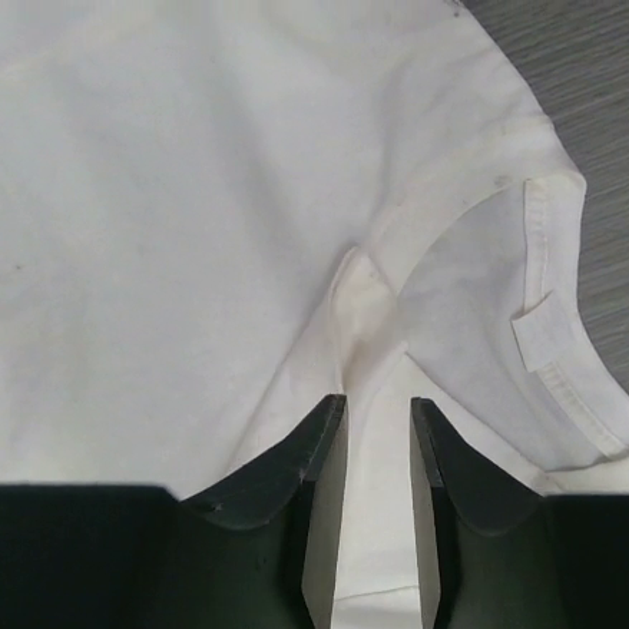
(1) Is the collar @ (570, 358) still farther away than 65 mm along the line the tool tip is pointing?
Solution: Yes.
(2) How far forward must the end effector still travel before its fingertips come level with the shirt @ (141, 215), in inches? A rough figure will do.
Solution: 5 in.
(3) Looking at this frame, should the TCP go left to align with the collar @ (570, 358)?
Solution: No.
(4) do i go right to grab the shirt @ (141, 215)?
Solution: No.
